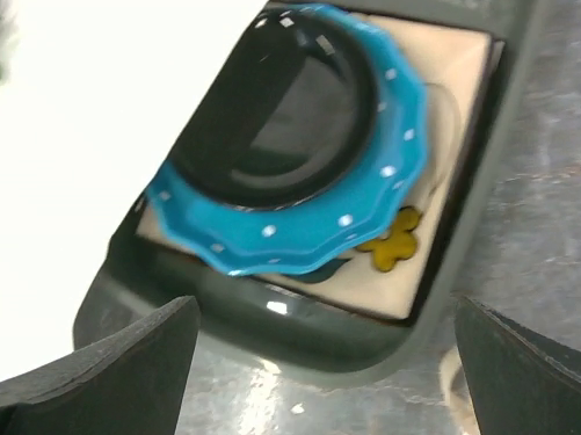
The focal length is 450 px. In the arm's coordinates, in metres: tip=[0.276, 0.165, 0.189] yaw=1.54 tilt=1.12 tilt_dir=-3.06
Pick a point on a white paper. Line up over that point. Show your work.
White paper: at (114, 52)
Spot straight below the gripper: (378, 332)
Gap right in the image ≈ -0.198 m
Gap up in the image ≈ 0.216 m
Image right, in the arm's axes = (cos(yaw), sin(yaw)) = (cos(1.54), sin(1.54)) = (0.031, 1.000)
Image up, in the arm's axes = (-sin(yaw), cos(yaw)) = (-1.000, 0.031)
Move = gap right × image right + gap up × image up = -0.198 × (0.031, 1.000) + 0.216 × (-1.000, 0.031) = (-0.222, -0.191) m
Goal = tip + move = (0.276, 0.165) + (-0.222, -0.191) = (0.054, -0.026) m
Length of the move = √((-0.222)² + (-0.191)²) = 0.293 m
Lined up before the move (within 0.02 m)? 0.293 ≥ 0.02, so no
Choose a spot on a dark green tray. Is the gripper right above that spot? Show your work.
Dark green tray: at (322, 345)
Spot straight below the gripper: (378, 332)
Gap right in the image ≈ -0.040 m
Gap up in the image ≈ -0.007 m
Image right, in the arm's axes = (cos(yaw), sin(yaw)) = (cos(1.54), sin(1.54)) = (0.031, 1.000)
Image up, in the arm's axes = (-sin(yaw), cos(yaw)) = (-1.000, 0.031)
Move = gap right × image right + gap up × image up = -0.040 × (0.031, 1.000) + (-0.007) × (-1.000, 0.031) = (0.006, -0.040) m
Goal = tip + move = (0.276, 0.165) + (0.006, -0.040) = (0.282, 0.125) m
Length of the move = √(0.006² + (-0.040)²) = 0.040 m
Lined up (within 0.02 m)? 0.040 ≥ 0.02, so no
